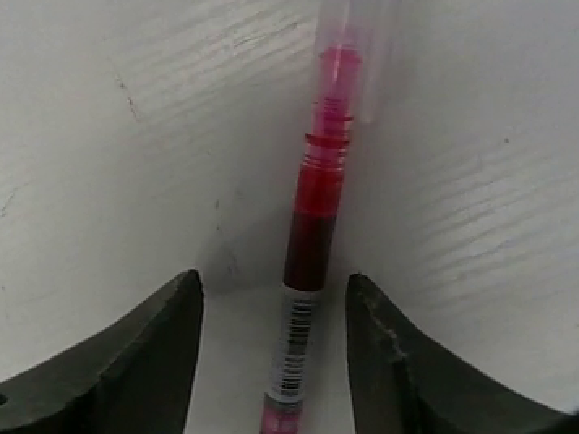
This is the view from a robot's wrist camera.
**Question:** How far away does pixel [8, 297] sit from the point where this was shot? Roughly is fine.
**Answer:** Roughly 16 centimeters

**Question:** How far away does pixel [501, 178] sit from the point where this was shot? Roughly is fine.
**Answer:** Roughly 14 centimeters

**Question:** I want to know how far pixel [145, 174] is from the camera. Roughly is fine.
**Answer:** Roughly 15 centimeters

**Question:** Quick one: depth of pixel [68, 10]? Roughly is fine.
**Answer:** Roughly 14 centimeters

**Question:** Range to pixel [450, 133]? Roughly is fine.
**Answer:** Roughly 14 centimeters

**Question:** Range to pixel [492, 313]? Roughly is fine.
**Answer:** Roughly 15 centimeters

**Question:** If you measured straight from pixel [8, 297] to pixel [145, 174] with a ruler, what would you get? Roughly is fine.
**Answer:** Roughly 5 centimeters

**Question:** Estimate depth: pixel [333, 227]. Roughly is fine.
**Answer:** Roughly 14 centimeters

